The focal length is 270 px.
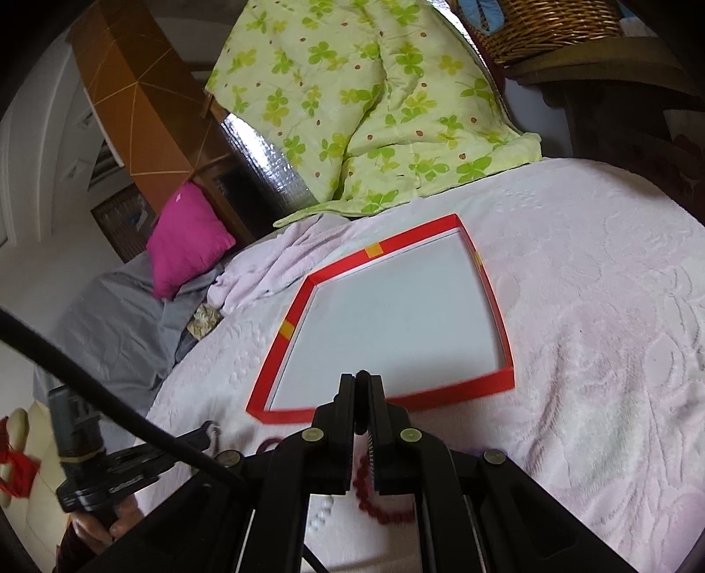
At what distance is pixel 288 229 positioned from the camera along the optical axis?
2.044 feet

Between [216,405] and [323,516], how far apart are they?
28.0cm

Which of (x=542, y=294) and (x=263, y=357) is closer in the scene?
(x=542, y=294)

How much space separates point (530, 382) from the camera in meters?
0.17

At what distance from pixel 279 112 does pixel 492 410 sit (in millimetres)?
1048

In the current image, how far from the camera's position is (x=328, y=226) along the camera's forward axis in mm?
658

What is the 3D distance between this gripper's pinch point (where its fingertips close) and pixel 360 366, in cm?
14.3

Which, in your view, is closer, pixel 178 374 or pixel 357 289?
pixel 357 289

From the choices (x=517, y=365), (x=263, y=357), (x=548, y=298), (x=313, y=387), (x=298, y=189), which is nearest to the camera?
(x=517, y=365)

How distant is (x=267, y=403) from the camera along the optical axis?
11.64 inches

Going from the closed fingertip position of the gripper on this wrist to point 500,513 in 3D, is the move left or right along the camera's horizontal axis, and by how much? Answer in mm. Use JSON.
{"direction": "right", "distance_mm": 32}

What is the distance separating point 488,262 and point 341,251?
354 mm

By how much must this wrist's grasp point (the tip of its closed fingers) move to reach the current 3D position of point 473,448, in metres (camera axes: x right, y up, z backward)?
(0.079, -0.058, -0.028)

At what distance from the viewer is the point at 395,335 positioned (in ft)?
0.91

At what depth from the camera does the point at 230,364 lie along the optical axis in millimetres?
438

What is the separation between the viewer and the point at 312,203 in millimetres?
1024

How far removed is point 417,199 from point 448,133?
27.1cm

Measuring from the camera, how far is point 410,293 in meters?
0.31

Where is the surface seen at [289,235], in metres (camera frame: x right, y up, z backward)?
(-0.163, 0.183, -0.621)

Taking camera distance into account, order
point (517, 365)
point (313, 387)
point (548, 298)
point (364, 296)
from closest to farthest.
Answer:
1. point (517, 365)
2. point (548, 298)
3. point (313, 387)
4. point (364, 296)

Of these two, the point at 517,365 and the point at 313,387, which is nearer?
the point at 517,365

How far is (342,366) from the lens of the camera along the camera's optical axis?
0.935ft

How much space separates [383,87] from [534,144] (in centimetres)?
51.0

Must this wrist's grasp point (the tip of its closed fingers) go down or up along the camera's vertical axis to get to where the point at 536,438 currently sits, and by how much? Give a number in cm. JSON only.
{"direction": "down", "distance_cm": 4.8}

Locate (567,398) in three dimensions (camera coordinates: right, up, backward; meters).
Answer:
(0.146, -0.061, -0.140)

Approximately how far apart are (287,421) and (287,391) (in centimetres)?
4.8

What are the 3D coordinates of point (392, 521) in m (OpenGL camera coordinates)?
(0.024, -0.144, -0.144)
